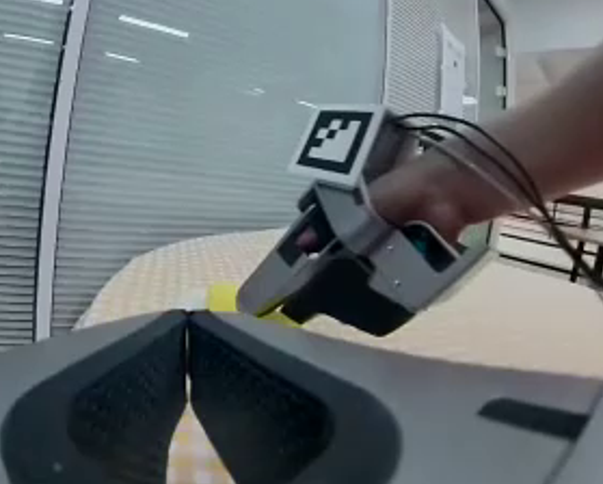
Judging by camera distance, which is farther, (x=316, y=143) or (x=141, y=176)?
(x=141, y=176)

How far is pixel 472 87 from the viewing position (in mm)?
1864

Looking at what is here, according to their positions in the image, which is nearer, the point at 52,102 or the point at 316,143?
the point at 316,143

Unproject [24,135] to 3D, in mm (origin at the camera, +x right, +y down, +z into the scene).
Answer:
(-512, -183, 441)

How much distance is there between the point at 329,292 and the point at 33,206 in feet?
1.93

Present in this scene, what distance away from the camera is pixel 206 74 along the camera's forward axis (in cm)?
68.7

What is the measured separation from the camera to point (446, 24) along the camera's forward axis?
4.989 ft

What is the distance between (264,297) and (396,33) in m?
1.34

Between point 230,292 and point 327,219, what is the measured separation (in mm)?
154

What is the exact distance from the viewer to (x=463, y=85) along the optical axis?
5.711ft

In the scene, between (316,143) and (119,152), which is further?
(119,152)

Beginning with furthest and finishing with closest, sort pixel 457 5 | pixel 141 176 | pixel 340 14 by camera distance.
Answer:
pixel 457 5 → pixel 340 14 → pixel 141 176

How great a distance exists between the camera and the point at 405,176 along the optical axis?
0.24 meters

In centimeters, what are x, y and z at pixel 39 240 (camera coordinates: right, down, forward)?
(-51.1, 2.6, 52.3)

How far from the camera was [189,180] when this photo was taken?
74.1cm

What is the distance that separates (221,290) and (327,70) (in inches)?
34.15

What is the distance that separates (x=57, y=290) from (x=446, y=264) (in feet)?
2.36

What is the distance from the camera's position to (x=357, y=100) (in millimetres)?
1107

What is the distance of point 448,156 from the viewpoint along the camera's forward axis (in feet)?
0.74

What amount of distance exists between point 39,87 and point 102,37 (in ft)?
0.57

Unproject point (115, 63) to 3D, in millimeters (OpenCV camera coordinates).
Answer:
(-367, -364, 526)

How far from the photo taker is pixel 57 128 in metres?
0.48

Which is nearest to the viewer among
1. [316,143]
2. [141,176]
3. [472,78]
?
[316,143]
